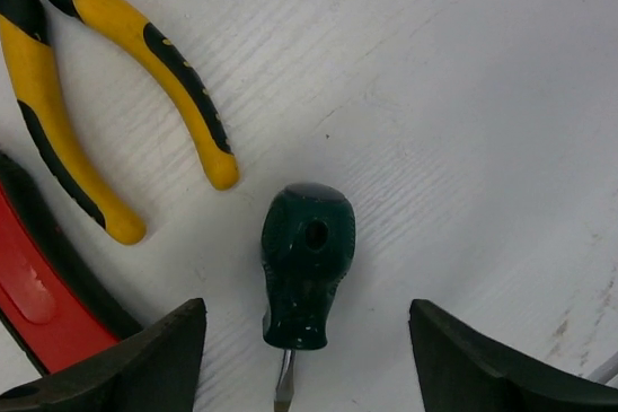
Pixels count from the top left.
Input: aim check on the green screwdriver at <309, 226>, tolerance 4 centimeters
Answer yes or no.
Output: yes
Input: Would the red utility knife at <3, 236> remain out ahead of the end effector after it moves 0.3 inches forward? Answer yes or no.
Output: yes
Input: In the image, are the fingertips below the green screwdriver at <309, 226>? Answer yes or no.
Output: Yes.
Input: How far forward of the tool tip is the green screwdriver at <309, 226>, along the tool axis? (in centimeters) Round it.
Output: The green screwdriver at <309, 226> is 2 centimeters ahead.
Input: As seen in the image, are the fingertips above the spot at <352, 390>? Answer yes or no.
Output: Yes.
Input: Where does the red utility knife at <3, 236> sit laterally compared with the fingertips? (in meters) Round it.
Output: It's 0.10 meters left.
